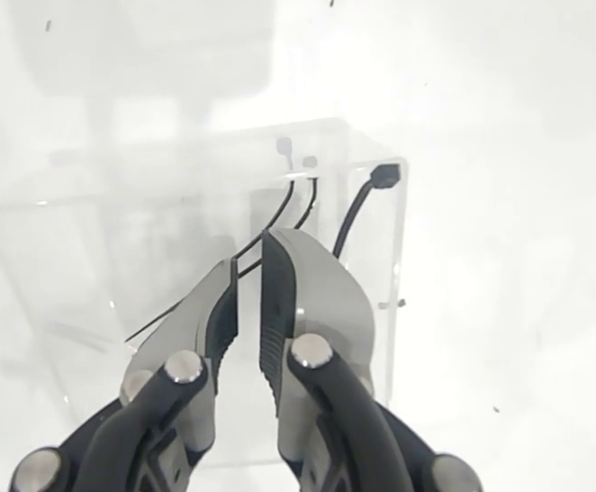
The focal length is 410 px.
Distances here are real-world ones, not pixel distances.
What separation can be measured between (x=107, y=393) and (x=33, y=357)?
33 millimetres

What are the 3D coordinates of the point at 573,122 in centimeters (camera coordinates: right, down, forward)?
(7.9, -3.6, 13.1)

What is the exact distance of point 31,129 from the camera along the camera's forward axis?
0.110 metres

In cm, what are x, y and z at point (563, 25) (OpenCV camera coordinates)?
(6.9, -5.8, 11.9)

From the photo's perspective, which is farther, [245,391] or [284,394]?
[245,391]

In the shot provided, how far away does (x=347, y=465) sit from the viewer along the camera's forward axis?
68 mm

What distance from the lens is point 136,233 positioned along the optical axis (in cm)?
12.8

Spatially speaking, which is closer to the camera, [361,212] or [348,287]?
[348,287]

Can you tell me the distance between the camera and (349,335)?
0.284 ft

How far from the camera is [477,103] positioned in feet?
0.409

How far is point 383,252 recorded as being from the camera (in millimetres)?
142

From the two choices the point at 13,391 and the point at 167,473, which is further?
the point at 13,391

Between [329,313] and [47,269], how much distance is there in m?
0.104

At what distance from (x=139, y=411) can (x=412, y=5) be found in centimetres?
11.8

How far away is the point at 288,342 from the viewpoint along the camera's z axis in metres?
0.082

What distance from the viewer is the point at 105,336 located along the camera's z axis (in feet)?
0.471
